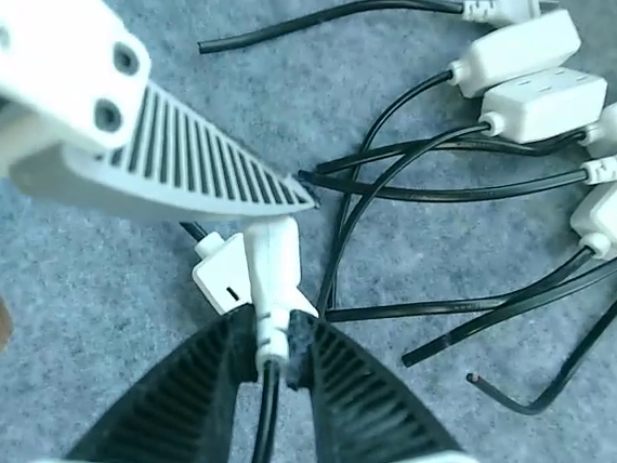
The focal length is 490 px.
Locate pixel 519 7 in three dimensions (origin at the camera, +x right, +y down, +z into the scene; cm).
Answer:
(10.4, -11.1, 24.1)

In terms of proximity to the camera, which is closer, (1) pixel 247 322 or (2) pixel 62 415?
(1) pixel 247 322

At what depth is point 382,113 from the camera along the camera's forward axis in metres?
0.23

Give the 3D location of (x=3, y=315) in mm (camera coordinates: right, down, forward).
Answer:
(-121, 33, 195)

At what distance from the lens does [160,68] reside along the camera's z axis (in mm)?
223

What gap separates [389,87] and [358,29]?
0.03 metres

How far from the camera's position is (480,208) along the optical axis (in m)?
0.23

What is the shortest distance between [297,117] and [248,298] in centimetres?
8.9

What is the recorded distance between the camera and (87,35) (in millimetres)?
77

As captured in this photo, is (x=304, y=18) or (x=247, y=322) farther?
(x=304, y=18)

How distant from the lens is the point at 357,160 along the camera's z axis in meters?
0.22

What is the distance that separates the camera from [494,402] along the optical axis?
8.37 inches

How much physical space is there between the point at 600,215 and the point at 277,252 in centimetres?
16.3

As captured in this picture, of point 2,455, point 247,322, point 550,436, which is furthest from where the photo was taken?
point 550,436

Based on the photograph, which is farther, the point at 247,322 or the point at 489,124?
the point at 489,124

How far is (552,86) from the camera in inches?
8.51

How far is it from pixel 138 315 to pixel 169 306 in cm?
1.3

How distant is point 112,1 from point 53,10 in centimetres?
17.8

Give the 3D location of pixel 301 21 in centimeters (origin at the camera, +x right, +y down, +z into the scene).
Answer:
(-0.3, -10.0, 23.3)

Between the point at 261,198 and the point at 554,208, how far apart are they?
176mm

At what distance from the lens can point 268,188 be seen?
0.12 m

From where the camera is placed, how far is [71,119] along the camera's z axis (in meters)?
0.07

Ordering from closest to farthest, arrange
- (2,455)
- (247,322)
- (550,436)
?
(247,322), (2,455), (550,436)
